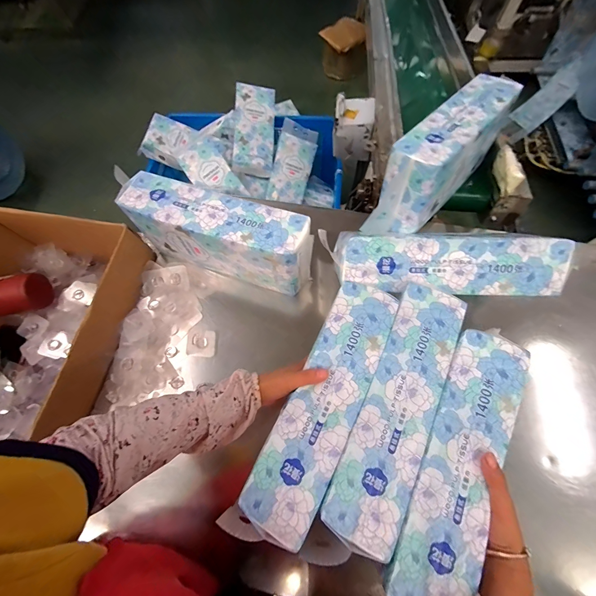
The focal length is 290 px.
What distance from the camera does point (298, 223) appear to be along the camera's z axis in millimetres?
499

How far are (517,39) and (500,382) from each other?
234.9 cm

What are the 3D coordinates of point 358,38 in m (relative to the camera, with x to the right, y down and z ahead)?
(0.358, -1.548, 1.743)

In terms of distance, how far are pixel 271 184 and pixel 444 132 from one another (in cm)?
82.9

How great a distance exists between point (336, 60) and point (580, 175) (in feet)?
4.933

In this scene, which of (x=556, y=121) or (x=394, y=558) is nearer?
(x=394, y=558)

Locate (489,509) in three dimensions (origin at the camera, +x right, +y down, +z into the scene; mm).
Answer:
(219, 243, 334)

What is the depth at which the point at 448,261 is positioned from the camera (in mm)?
461

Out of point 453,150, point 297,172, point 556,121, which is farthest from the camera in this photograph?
point 556,121

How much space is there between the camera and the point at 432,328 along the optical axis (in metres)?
0.418

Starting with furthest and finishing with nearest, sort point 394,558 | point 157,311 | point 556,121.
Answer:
point 556,121 > point 157,311 > point 394,558

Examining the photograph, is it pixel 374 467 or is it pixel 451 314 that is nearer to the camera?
pixel 374 467

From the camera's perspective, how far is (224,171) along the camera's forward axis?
1.112 meters

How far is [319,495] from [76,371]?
64.7 cm

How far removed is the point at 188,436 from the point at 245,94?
1.257m

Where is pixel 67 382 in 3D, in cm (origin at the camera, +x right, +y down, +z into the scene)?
(-53.2, 19.5, 67.3)

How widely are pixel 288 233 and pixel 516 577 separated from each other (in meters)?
0.505

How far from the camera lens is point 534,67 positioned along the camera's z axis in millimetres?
1572

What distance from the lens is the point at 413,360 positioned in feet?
1.315

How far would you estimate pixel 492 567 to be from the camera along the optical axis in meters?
0.323

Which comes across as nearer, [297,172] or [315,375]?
[315,375]

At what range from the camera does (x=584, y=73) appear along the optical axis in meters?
1.255

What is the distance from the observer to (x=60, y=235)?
652 millimetres
